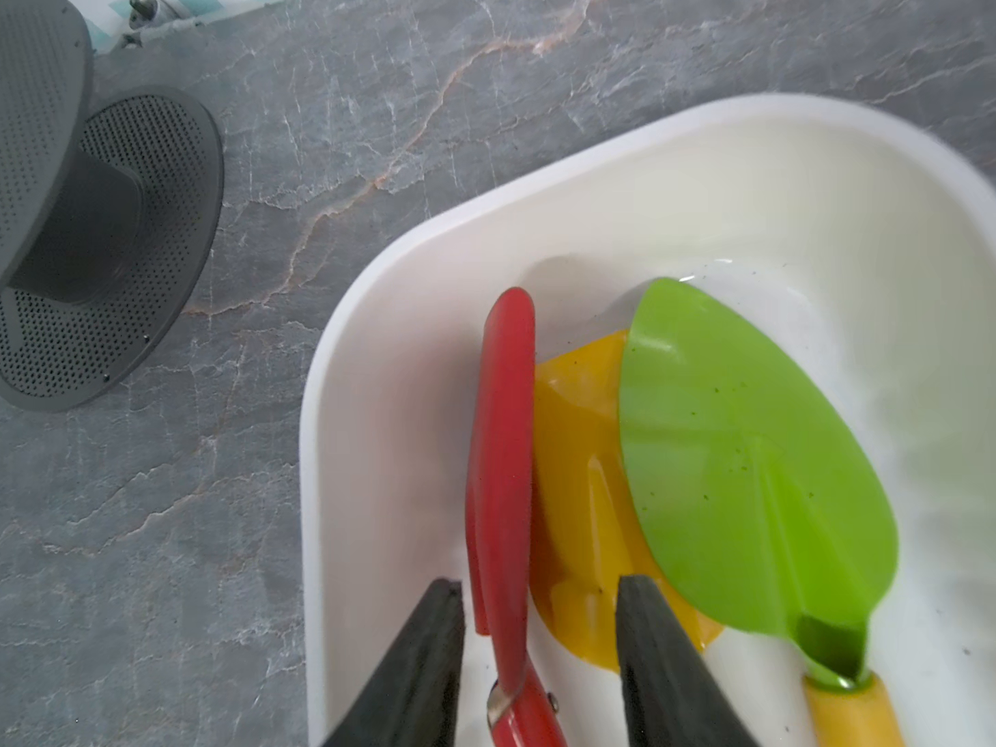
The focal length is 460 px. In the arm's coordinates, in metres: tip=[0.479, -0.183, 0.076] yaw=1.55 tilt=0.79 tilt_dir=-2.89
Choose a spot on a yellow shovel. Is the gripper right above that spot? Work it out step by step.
Yellow shovel: at (579, 462)
Going straight down, the gripper lands at: (568, 574)
Error right in the image: about 0.003 m
Error up in the image: about 0.029 m
Image right, in the arm's axes = (cos(yaw), sin(yaw)) = (cos(1.55), sin(1.55)) = (0.021, 1.000)
Image up, in the arm's axes = (-sin(yaw), cos(yaw)) = (-1.000, 0.021)
Move = error right * image right + error up * image up = 0.003 * (0.021, 1.000) + 0.029 * (-1.000, 0.021) = (-0.029, 0.004) m
Goal = tip + move = (0.479, -0.183) + (-0.029, 0.004) = (0.450, -0.179) m
Length of the move = sqrt((-0.029)^2 + 0.004^2) = 0.029 m
Lined up (within 0.02 m)? 0.029 >= 0.02, so no
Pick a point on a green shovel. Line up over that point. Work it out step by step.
Green shovel: at (741, 462)
Going straight down, the gripper lands at: (568, 574)
Error right in the image: about 0.047 m
Error up in the image: about 0.028 m
Image right, in the arm's axes = (cos(yaw), sin(yaw)) = (cos(1.55), sin(1.55)) = (0.021, 1.000)
Image up, in the arm's axes = (-sin(yaw), cos(yaw)) = (-1.000, 0.021)
Move = error right * image right + error up * image up = 0.047 * (0.021, 1.000) + 0.028 * (-1.000, 0.021) = (-0.027, 0.048) m
Goal = tip + move = (0.479, -0.183) + (-0.027, 0.048) = (0.452, -0.135) m
Length of the move = sqrt((-0.027)^2 + 0.048^2) = 0.055 m
Lined up to begin with (within 0.02 m)? 0.055 >= 0.02, so no
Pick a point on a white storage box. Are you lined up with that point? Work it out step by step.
White storage box: at (312, 490)
Going straight down, the gripper lands at: (568, 574)
Error right in the image: about -0.055 m
Error up in the image: about 0.022 m
Image right, in the arm's axes = (cos(yaw), sin(yaw)) = (cos(1.55), sin(1.55)) = (0.021, 1.000)
Image up, in the arm's axes = (-sin(yaw), cos(yaw)) = (-1.000, 0.021)
Move = error right * image right + error up * image up = -0.055 * (0.021, 1.000) + 0.022 * (-1.000, 0.021) = (-0.023, -0.055) m
Goal = tip + move = (0.479, -0.183) + (-0.023, -0.055) = (0.456, -0.238) m
Length of the move = sqrt((-0.023)^2 + (-0.055)^2) = 0.060 m
Lined up (within 0.02 m)? 0.060 >= 0.02, so no
